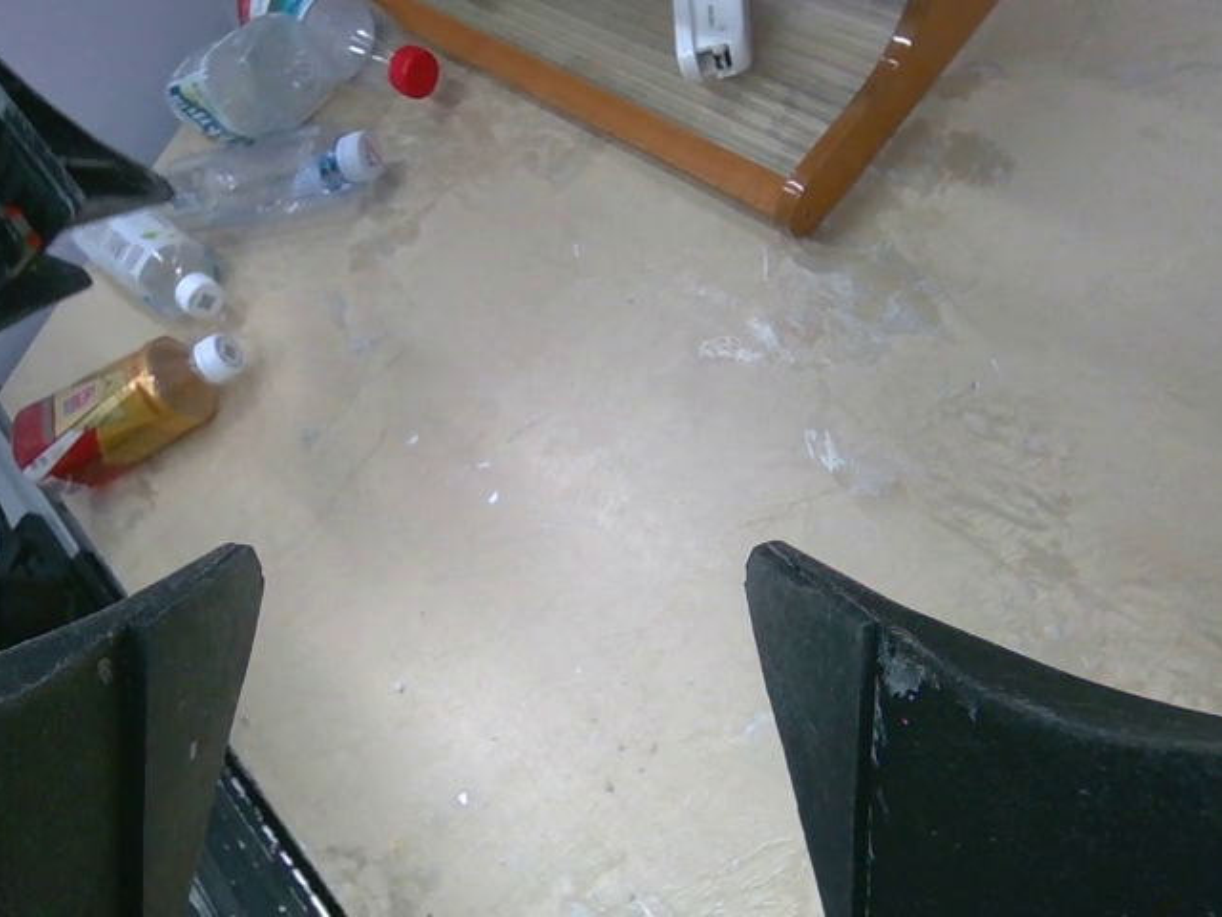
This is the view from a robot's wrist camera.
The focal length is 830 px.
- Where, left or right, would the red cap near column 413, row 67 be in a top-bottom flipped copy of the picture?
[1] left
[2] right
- [1] left
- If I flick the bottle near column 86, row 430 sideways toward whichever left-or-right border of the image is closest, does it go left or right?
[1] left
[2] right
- [1] left
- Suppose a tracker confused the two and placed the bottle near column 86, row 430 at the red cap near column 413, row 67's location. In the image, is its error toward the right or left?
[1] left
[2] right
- [2] right
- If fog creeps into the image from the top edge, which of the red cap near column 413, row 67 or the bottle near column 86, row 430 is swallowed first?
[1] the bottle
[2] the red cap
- [2] the red cap
